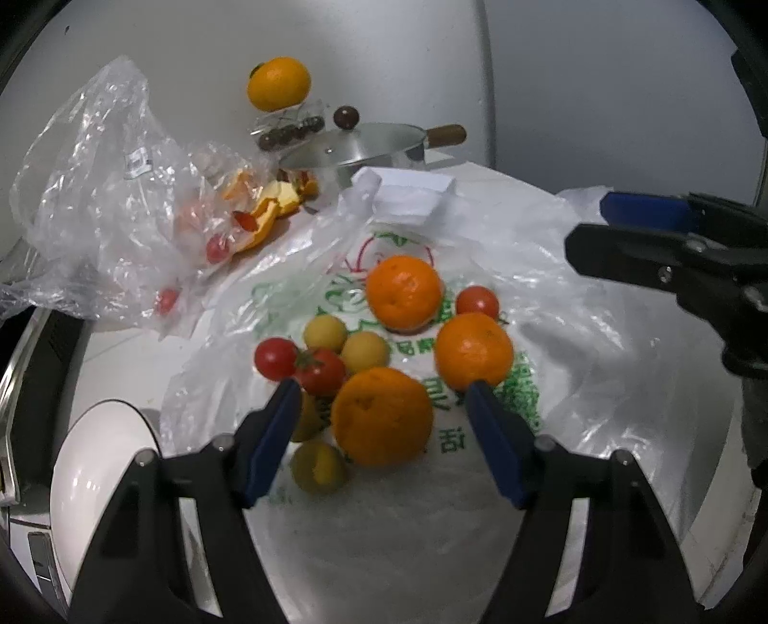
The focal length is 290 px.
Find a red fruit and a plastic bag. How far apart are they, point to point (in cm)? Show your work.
Red fruit: at (276, 354), depth ≈ 15.2 cm
Plastic bag: at (604, 354), depth ≈ 13.7 cm
Gap across the image ≈ 19.0 cm
Depth gap = 15.2 - 13.7 = 1.5 cm
Straight-line distance = √(gap across the image² + depth gap²) = √(19.0² + 1.5²) = 19.1 cm
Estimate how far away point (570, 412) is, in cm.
12.5
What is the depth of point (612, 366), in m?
0.130
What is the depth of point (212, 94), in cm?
33.9
